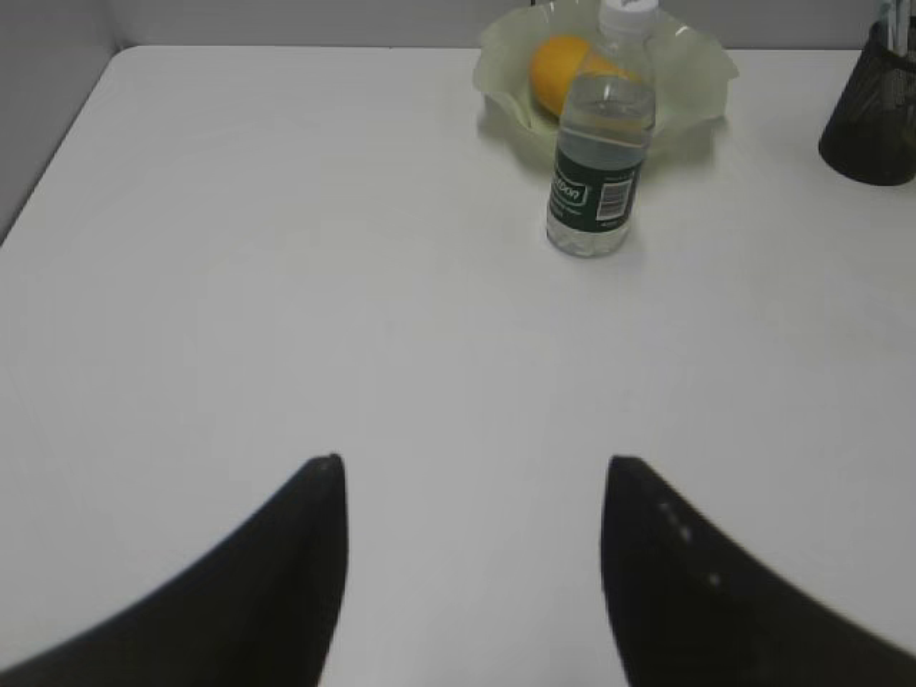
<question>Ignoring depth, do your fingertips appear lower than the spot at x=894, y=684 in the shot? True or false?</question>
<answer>False.</answer>
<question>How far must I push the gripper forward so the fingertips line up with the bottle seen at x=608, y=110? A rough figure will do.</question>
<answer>13 in.</answer>
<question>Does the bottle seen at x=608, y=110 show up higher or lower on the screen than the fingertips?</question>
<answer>Higher.</answer>
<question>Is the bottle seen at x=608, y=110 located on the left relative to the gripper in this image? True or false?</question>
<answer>False.</answer>
